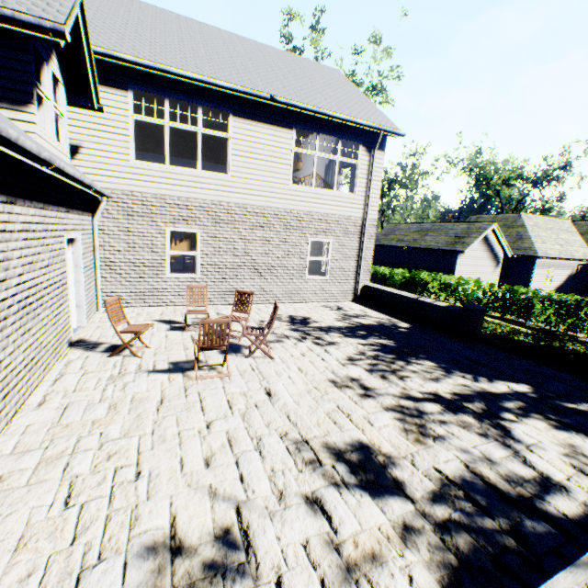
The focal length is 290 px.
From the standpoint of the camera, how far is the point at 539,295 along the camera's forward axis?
14422 mm

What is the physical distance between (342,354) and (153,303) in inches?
253

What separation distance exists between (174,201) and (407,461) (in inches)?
357

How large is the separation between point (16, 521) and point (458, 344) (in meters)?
8.77

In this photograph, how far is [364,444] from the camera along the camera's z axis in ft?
12.4

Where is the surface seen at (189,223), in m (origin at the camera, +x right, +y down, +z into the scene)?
(-3.37, -2.27, 9.50)

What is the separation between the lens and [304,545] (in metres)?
2.48

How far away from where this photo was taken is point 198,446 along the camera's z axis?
352cm

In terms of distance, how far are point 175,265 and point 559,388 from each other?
61.5 feet

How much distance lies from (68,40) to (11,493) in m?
6.20

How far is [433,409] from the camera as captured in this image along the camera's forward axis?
15.4ft

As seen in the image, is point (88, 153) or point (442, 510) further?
point (88, 153)

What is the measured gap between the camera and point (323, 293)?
12.0m

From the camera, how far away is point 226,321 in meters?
4.92

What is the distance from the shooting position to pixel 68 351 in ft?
19.1

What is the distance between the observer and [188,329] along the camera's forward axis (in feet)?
24.3

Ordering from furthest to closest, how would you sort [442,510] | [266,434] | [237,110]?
[237,110] > [266,434] > [442,510]

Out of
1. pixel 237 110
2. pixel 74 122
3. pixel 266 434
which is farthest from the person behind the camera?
pixel 237 110

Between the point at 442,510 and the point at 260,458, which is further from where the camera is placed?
the point at 260,458

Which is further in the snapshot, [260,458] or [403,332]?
[403,332]

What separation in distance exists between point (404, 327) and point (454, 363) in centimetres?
267

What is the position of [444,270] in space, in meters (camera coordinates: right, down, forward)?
(11.73, -1.83, 22.95)

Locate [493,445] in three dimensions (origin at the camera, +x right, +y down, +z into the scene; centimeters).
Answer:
(268, 203, 394)
